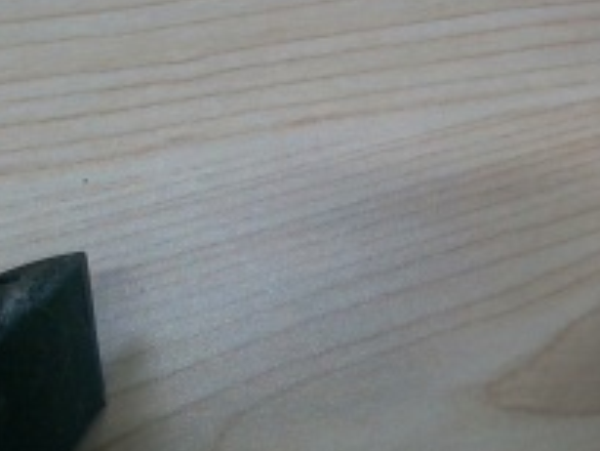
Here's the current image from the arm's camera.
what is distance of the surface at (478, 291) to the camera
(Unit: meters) 0.103
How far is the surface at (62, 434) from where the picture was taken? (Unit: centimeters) 7.8
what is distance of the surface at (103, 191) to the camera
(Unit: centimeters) 11.6
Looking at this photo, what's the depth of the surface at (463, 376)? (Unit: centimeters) 9.6
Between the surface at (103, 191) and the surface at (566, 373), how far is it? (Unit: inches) 3.3
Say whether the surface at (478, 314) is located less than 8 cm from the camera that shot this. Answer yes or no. no
